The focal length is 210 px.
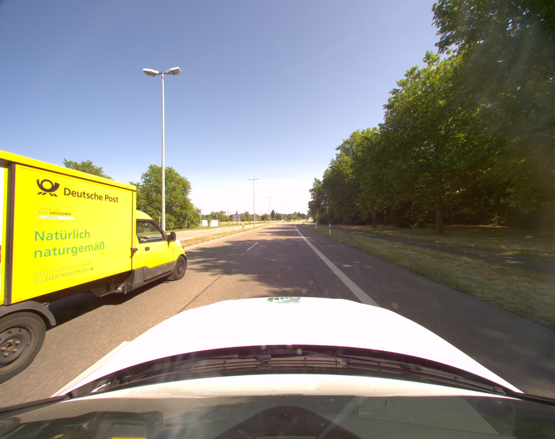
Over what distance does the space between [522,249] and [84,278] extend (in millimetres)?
15168

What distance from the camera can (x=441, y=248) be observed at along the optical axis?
10861 mm

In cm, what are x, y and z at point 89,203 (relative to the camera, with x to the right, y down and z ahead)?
(-268, -21, 290)

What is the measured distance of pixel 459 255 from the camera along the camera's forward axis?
26.7 feet

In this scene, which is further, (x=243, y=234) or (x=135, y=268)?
(x=243, y=234)

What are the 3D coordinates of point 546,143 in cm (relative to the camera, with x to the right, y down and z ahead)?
(1075, -299, 843)

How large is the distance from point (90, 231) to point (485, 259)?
35.0ft

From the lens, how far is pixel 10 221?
206 centimetres

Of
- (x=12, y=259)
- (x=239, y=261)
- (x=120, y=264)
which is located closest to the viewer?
(x=12, y=259)

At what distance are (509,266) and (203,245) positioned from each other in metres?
13.9

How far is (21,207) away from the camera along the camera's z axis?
2.17 m

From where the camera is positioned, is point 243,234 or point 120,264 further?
point 243,234

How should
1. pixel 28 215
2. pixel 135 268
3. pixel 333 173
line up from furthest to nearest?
pixel 333 173
pixel 135 268
pixel 28 215

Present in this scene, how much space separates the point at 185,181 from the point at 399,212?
49.5 meters

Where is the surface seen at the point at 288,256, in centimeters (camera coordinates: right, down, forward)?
(30, 159, 872)

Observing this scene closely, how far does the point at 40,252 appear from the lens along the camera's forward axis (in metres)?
2.33

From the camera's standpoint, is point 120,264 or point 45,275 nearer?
point 45,275

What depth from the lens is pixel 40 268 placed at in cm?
231

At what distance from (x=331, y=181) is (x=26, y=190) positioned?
34.2 metres

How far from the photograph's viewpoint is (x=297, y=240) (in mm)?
15540

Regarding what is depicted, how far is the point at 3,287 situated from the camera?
1998 millimetres

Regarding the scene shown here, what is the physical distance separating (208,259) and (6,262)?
21.6ft

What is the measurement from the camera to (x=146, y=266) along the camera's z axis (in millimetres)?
4188
